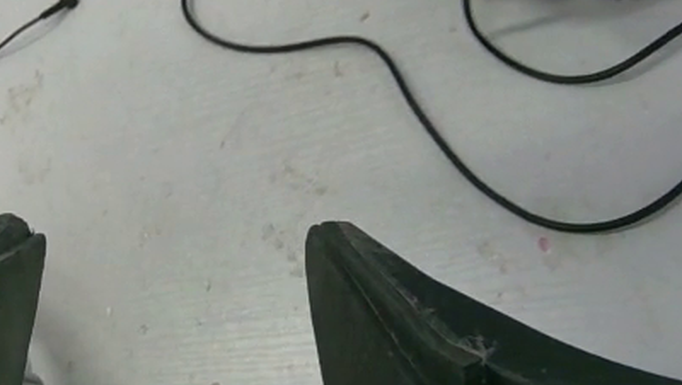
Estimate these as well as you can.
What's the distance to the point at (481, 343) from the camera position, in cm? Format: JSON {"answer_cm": 8.8}
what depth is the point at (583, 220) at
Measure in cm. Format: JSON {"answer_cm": 30.7}
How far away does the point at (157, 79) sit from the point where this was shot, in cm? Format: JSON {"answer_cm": 37.9}
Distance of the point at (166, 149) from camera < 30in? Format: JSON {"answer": true}
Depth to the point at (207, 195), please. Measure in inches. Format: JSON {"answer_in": 13.9}
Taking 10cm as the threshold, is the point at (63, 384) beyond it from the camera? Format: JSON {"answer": true}
